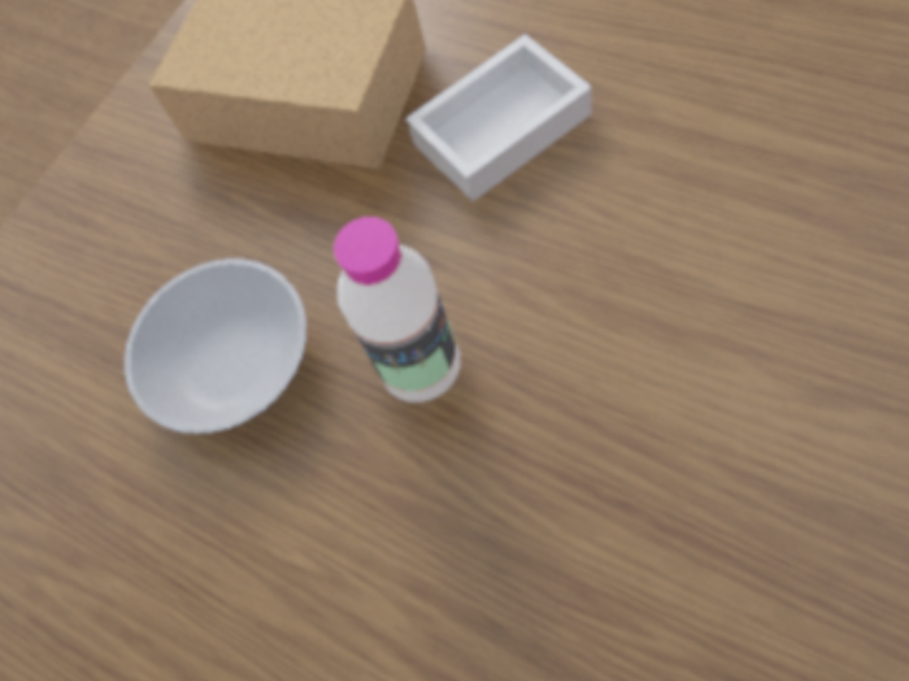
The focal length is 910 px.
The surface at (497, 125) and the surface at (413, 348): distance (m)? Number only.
0.204
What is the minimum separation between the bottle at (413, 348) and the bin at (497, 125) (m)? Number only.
0.092
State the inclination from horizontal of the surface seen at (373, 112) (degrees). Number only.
90
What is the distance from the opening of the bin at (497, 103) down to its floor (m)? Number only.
0.021
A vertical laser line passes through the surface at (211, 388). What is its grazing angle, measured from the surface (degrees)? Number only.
89
